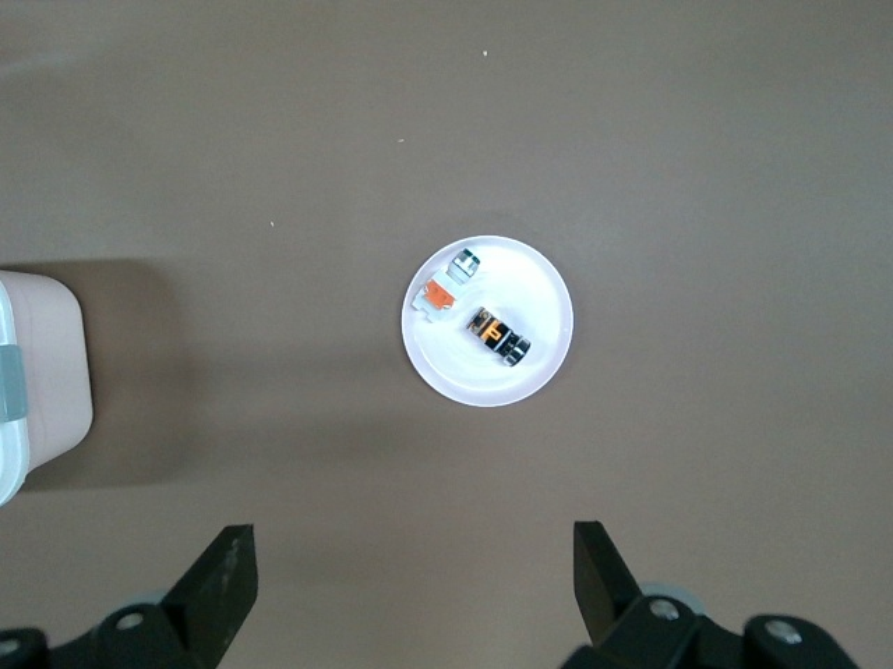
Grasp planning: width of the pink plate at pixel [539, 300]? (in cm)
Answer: Best guess: 18.6 cm.
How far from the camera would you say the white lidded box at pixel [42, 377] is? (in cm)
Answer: The depth is 50.7 cm.
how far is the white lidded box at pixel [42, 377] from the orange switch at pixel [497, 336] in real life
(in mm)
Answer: Just about 441 mm.
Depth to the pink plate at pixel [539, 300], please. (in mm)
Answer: I'd estimate 592 mm.
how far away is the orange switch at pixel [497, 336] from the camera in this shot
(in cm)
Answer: 56.5 cm, roughly.
